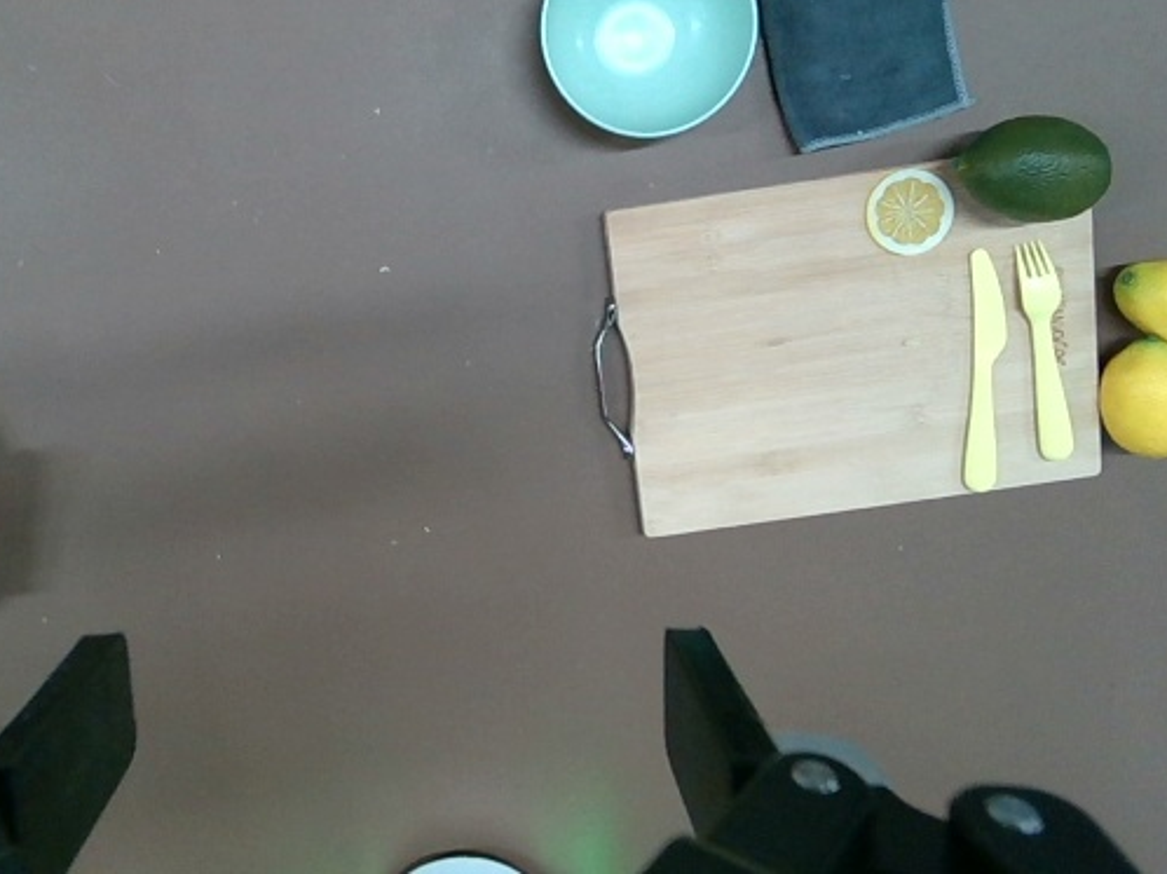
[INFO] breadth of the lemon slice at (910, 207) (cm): 5.7
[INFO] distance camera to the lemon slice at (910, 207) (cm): 61.1
